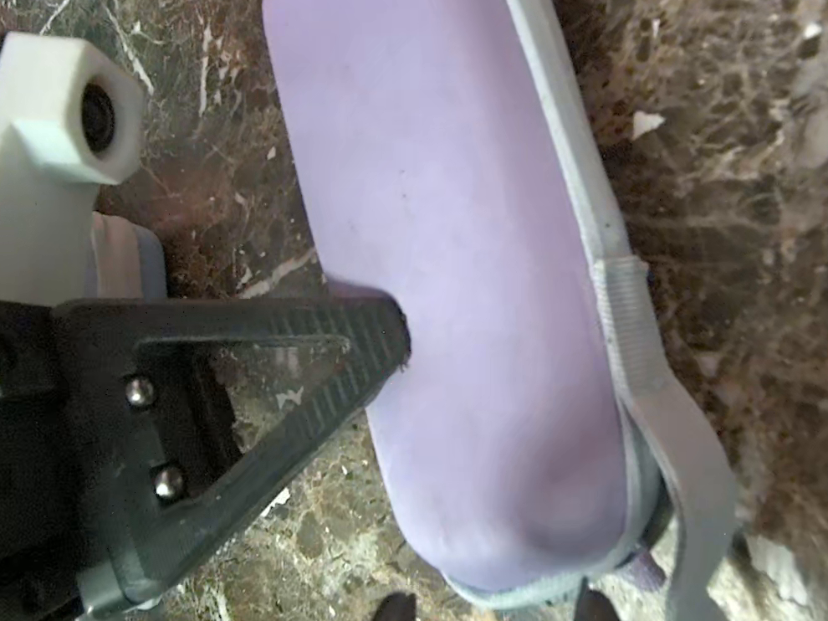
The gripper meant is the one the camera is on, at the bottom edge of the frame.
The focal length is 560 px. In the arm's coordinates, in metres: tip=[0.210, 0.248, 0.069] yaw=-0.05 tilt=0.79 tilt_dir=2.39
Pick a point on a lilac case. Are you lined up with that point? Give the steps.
Lilac case: at (535, 422)
Going straight down, the gripper lands at: (578, 546)
Gap right in the image ~ -0.009 m
Gap up in the image ~ 0.023 m
Image right, in the arm's axes = (cos(yaw), sin(yaw)) = (cos(-0.05), sin(-0.05)) = (0.999, -0.050)
Image up, in the arm's axes = (-sin(yaw), cos(yaw)) = (0.050, 0.999)
Move = gap right * image right + gap up * image up = -0.009 * (0.999, -0.050) + 0.023 * (0.050, 0.999) = (-0.008, 0.023) m
New position = tip + move = (0.210, 0.248) + (-0.008, 0.023) = (0.202, 0.271) m
Distance to move = sqrt((-0.008)**2 + 0.023**2) = 0.024 m
Lined up (within 0.02 m)? 0.024 >= 0.02, so no
